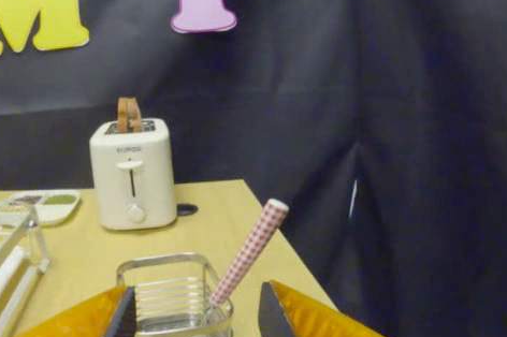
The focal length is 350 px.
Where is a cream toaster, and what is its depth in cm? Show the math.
Location: (132, 155)
Edges: (93, 178), (172, 170)
Apparent size = sqrt((172 - 93)^2 + (178 - 170)^2) = 79 px
Actual size ≈ 12.1 cm
Depth = focal length * actual size / apparent size = 350 * 12.1 / 79 = 53.6 cm
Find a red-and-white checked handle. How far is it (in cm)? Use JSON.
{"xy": [275, 211], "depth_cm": 19.7}
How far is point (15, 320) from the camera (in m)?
0.27
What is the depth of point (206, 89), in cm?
83.1
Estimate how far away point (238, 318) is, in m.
0.31
